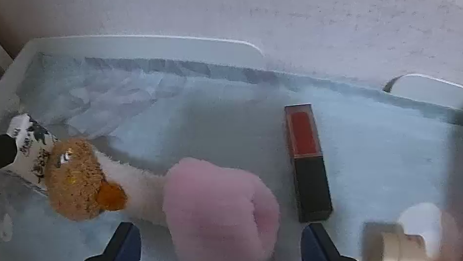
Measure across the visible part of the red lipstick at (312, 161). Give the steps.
True size ≈ 2.4 cm
Endpoints: (291, 165), (324, 160)
Size in the image = √((324 − 291)² + (165 − 160)²) = 33 px
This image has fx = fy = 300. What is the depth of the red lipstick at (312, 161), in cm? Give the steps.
Depth = focal length × true size ÷ size in the image = 300 × 2.4 ÷ 33 = 21.8 cm
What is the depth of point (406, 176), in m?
0.208
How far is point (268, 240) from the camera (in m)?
0.175
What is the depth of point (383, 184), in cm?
21.0
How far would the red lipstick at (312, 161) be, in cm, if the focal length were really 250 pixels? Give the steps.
Depth = focal length × true size ÷ size in the image = 250 × 2.4 ÷ 33 = 18.2 cm
